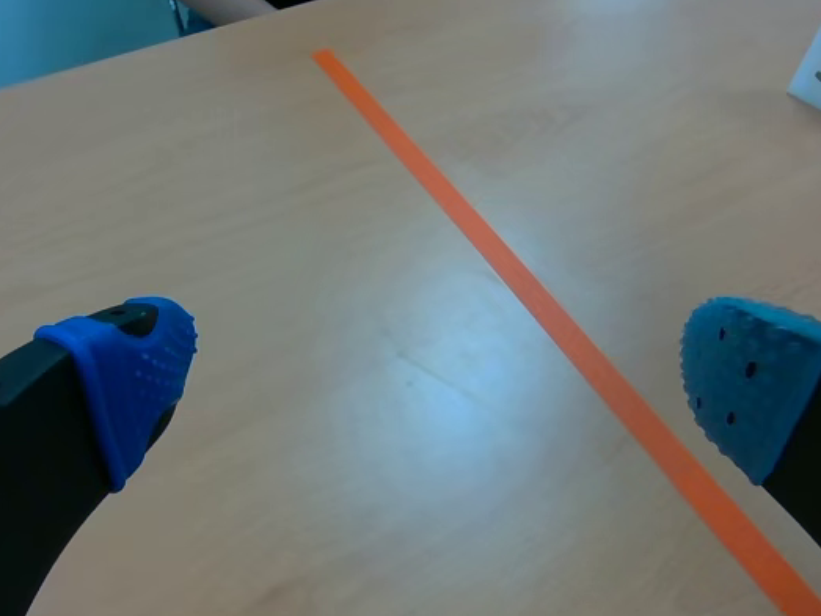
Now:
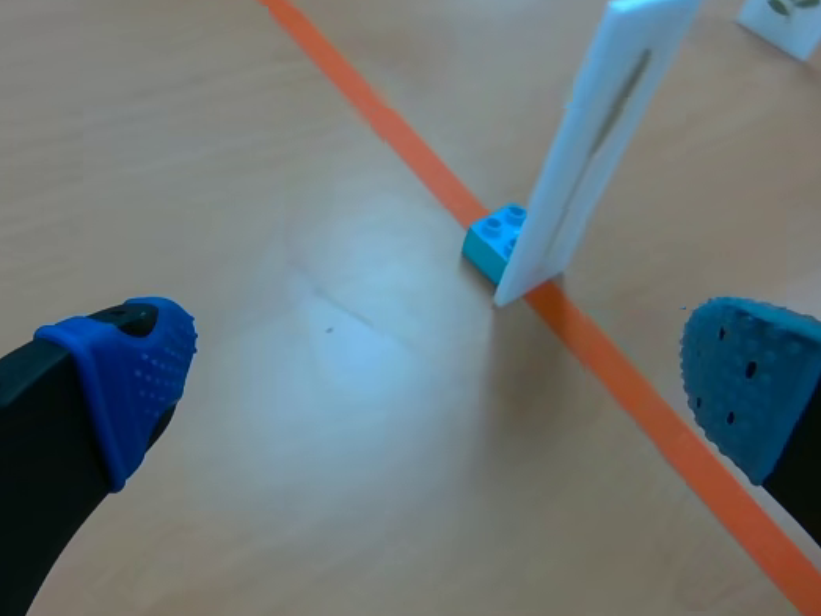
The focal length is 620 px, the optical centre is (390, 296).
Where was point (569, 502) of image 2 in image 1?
[594, 522]
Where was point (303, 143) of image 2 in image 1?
[393, 233]
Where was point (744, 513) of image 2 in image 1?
[746, 538]
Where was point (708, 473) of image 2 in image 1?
[716, 505]
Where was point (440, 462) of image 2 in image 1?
[492, 487]
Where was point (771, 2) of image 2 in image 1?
[818, 75]
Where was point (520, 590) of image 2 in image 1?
[550, 586]
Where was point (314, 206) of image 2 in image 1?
[401, 285]
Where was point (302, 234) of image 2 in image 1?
[391, 308]
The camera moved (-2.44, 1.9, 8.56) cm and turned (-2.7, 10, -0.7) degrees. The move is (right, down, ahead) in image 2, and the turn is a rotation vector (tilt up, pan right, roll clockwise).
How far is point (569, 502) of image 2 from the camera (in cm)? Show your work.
In image 1: (594, 522)
Lens distortion: small
Corrected for the turn = (594, 522) rotated by (2.7, -10, 0.7) degrees = (475, 483)
Disparity in x = 475 - 569 = -94 px
Pixels from centre = 475 - 390 = 85 px
Depth = (focal length × move right - pixels from centre × move ahead) / disparity = (620 × (-2.44) - 85 × 8.56) / (-94) = (-1512.8 - 727.6) / (-94) = -2240.4 / (-94) = 23.8 cm
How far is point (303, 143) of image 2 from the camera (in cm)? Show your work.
In image 1: (393, 233)
Lens distortion: small
Corrected for the turn = (393, 233) rotated by (2.7, -10, 0.7) degrees = (284, 201)
Disparity in y = 201 - 143 = 58 px
Pixels from centre = 201 - 296 = -95 px
Depth = (focal length × move down - pixels from centre × move ahead) / disparity = (620 × 1.9 - (-95) × 8.56) / 58 = (1178 - (-813.2)) / 58 = 1991.2 / 58 = 34.3 cm
